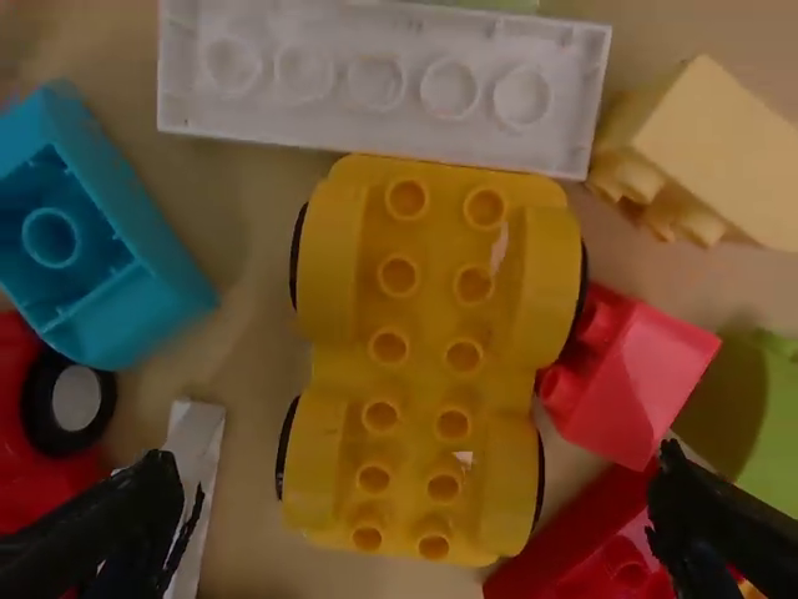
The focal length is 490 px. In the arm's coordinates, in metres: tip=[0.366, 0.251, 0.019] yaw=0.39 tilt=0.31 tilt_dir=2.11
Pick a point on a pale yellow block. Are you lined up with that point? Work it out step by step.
Pale yellow block: pixel (717, 150)
Going straight down, the gripper lands at: (416, 435)
Error right in the image ≈ 0.058 m
Error up in the image ≈ 0.063 m
Image right, in the arm's axes = (cos(yaw), sin(yaw)) = (cos(0.39), sin(0.39)) = (0.925, 0.380)
Image up, in the arm's axes = (-sin(yaw), cos(yaw)) = (-0.380, 0.925)
Move = error right · image right + error up · image up = 0.058 · (0.925, 0.380) + 0.063 · (-0.380, 0.925) = (0.030, 0.080) m
Goal = tip + move = (0.366, 0.251) + (0.030, 0.080) = (0.396, 0.331) m
Length of the move = √(0.030² + 0.080²) = 0.085 m
Lined up (within 0.02 m)? 0.085 ≥ 0.02, so no
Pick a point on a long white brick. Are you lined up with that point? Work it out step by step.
Long white brick: pixel (374, 38)
Going straight down, the gripper lands at: (416, 435)
Error right in the image ≈ -0.008 m
Error up in the image ≈ 0.090 m
Image right, in the arm's axes = (cos(yaw), sin(yaw)) = (cos(0.39), sin(0.39)) = (0.925, 0.380)
Image up, in the arm's axes = (-sin(yaw), cos(yaw)) = (-0.380, 0.925)
Move = error right · image right + error up · image up = -0.008 · (0.925, 0.380) + 0.090 · (-0.380, 0.925) = (-0.042, 0.080) m
Goal = tip + move = (0.366, 0.251) + (-0.042, 0.080) = (0.324, 0.331) m
Length of the move = √((-0.042)² + 0.080²) = 0.090 m
Lined up (within 0.02 m)? 0.090 ≥ 0.02, so no
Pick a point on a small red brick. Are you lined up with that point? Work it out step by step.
Small red brick: pixel (642, 387)
Going straight down, the gripper lands at: (416, 435)
Error right in the image ≈ 0.049 m
Error up in the image ≈ 0.014 m
Image right, in the arm's axes = (cos(yaw), sin(yaw)) = (cos(0.39), sin(0.39)) = (0.925, 0.380)
Image up, in the arm's axes = (-sin(yaw), cos(yaw)) = (-0.380, 0.925)
Move = error right · image right + error up · image up = 0.049 · (0.925, 0.380) + 0.014 · (-0.380, 0.925) = (0.040, 0.032) m
Goal = tip + move = (0.366, 0.251) + (0.040, 0.032) = (0.406, 0.283) m
Length of the move = √(0.040² + 0.032²) = 0.051 m
Lined up (within 0.02 m)? 0.051 ≥ 0.02, so no
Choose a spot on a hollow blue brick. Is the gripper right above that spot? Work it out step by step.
Hollow blue brick: pixel (125, 268)
Going straight down, the gripper lands at: (416, 435)
Error right in the image ≈ -0.064 m
Error up in the image ≈ 0.041 m
Image right, in the arm's axes = (cos(yaw), sin(yaw)) = (cos(0.39), sin(0.39)) = (0.925, 0.380)
Image up, in the arm's axes = (-sin(yaw), cos(yaw)) = (-0.380, 0.925)
Move = error right · image right + error up · image up = -0.064 · (0.925, 0.380) + 0.041 · (-0.380, 0.925) = (-0.075, 0.014) m
Goal = tip + move = (0.366, 0.251) + (-0.075, 0.014) = (0.291, 0.265) m
Length of the move = √((-0.075)² + 0.014²) = 0.076 m
Lined up (within 0.02 m)? 0.076 ≥ 0.02, so no
